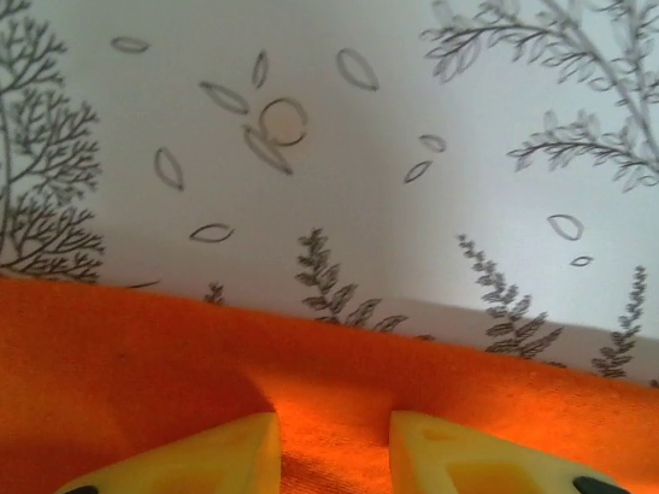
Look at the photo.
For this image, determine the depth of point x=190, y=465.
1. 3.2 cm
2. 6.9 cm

2

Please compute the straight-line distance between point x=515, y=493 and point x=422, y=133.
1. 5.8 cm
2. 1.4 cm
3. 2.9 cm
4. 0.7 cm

1

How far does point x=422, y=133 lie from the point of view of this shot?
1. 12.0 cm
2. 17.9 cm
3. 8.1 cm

3

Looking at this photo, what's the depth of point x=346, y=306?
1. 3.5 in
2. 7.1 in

1

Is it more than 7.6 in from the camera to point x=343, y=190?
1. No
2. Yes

1

